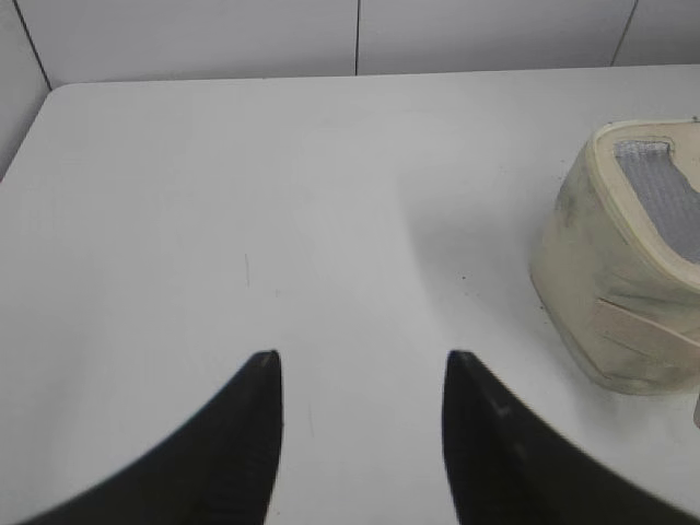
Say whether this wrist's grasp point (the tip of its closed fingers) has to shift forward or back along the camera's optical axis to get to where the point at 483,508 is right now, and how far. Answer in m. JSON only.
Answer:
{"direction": "back", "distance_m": 0.030}

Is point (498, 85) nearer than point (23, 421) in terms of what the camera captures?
No

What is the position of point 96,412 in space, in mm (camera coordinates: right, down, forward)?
(-173, 115, 370)

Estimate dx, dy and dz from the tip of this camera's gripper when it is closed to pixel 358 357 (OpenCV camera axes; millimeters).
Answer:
(3, 50, 287)

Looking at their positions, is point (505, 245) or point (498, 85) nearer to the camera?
point (505, 245)

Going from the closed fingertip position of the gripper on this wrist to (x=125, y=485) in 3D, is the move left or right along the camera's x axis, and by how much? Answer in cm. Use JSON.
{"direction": "left", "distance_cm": 3.1}

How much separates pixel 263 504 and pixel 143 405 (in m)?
0.307

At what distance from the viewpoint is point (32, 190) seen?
1.732 ft

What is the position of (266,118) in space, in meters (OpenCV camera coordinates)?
(-0.098, -0.147, 0.629)

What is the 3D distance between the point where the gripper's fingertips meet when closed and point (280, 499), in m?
0.252

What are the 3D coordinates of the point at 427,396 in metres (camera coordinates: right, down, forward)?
(0.055, 0.109, 0.386)

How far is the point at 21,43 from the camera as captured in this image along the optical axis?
615 mm

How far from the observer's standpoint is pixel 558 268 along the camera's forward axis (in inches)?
16.23

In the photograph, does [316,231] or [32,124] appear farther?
[32,124]

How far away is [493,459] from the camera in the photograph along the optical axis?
3.32 inches

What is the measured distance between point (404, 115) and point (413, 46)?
0.136 metres

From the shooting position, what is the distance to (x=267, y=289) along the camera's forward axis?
0.450 m

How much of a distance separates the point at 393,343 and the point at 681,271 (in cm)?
19.9

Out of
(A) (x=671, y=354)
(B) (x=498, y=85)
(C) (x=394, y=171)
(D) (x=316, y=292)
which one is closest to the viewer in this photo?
(A) (x=671, y=354)

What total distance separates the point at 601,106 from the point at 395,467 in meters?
0.525

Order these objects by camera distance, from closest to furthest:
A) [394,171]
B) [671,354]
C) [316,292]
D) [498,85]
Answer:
[671,354] → [316,292] → [394,171] → [498,85]

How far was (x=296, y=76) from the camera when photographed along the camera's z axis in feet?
2.380

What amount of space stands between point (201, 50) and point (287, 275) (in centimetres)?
36.9

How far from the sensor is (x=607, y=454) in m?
0.363

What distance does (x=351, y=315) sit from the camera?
0.434 meters

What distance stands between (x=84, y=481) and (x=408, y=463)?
20.4cm

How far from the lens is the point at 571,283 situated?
0.398m
